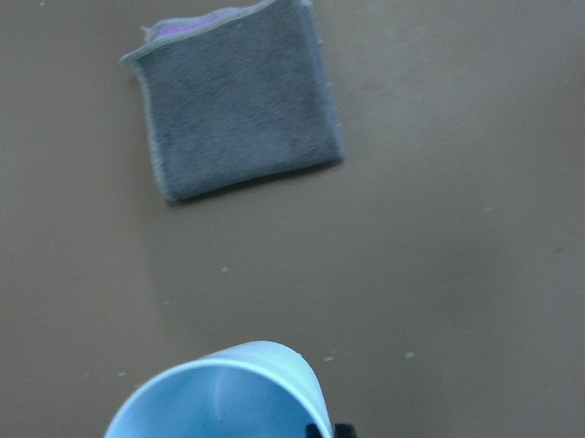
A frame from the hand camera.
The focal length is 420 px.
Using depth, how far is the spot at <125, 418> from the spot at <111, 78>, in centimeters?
24.7cm.

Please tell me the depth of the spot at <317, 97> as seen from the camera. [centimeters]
27.1cm.

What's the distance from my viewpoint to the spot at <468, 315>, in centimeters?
24.2cm.

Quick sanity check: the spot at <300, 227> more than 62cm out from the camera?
No.

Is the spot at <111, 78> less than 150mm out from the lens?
No.

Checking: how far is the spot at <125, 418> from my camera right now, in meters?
0.171m.

